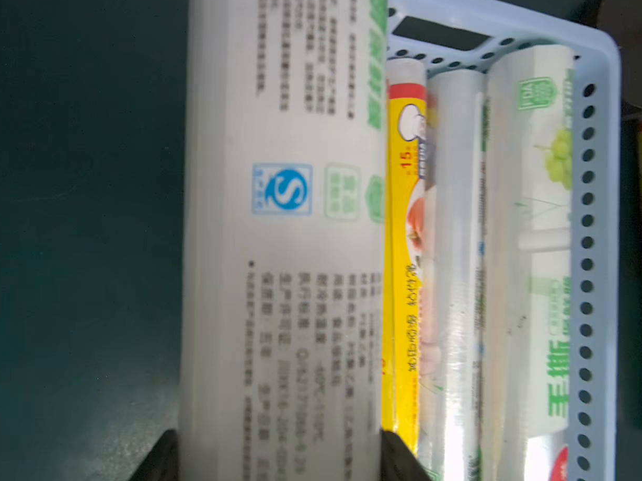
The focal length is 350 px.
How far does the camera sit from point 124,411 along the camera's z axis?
21.1 cm

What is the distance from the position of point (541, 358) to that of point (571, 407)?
8.7 cm

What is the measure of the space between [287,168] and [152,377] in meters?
0.21

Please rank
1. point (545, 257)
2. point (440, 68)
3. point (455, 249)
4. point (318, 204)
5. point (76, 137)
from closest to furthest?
point (318, 204) < point (76, 137) < point (545, 257) < point (455, 249) < point (440, 68)

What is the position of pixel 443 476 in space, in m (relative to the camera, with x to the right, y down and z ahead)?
(0.083, 0.154, 0.250)

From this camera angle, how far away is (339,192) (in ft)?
0.25

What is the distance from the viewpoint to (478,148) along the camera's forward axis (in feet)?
0.85

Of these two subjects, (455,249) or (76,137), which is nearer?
(76,137)

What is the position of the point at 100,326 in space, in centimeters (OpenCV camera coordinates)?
(-14.1, 5.1, 20.7)

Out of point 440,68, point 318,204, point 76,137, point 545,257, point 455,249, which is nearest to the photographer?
point 318,204

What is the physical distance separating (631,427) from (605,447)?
0.576 ft

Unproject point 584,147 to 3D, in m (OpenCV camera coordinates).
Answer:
(0.186, -0.062, 0.278)

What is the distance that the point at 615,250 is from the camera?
256 mm

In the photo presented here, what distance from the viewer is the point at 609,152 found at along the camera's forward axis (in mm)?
265

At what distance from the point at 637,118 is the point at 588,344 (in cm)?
24.9

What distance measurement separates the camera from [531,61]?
24.1cm

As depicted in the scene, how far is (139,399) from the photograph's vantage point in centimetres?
21.4

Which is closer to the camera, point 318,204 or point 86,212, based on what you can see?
point 318,204

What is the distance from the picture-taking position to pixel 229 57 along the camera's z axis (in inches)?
2.79

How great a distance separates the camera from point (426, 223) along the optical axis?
0.26 meters

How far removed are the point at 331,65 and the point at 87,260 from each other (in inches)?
8.02

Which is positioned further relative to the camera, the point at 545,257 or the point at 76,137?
the point at 545,257

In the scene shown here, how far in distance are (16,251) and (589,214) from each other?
1.239ft
